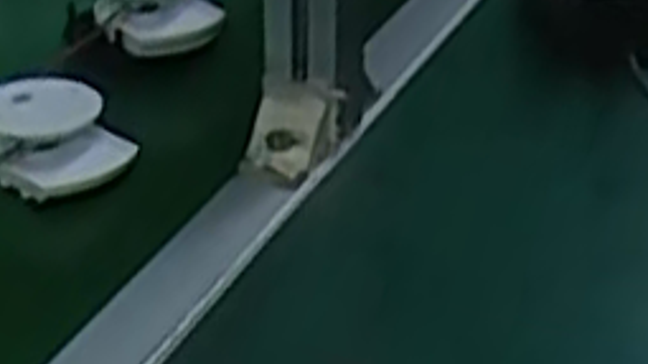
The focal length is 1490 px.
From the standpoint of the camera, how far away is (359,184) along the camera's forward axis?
2.333 feet

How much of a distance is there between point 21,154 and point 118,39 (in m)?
0.153

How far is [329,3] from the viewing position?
2.458 feet

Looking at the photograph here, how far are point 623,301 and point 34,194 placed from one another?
0.942ft

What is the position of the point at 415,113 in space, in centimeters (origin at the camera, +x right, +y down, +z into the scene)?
(4.8, -3.6, 79.1)

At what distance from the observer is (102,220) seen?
808mm

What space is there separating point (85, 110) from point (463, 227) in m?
0.205

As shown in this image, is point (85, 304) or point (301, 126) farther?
point (85, 304)

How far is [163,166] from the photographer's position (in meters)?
0.773

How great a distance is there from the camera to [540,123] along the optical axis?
0.771m

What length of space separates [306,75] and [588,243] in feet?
0.552

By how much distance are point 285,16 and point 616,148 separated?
179 mm

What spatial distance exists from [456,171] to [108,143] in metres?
0.178

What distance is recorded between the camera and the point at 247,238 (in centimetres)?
68.5

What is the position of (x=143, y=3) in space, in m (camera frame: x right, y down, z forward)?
(-0.107, -0.106, 0.891)

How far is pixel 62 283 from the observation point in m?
0.857

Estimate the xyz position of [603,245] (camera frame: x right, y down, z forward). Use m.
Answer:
(0.130, 0.030, 0.706)

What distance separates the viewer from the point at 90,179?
2.455ft

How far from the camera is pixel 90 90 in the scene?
0.762 metres
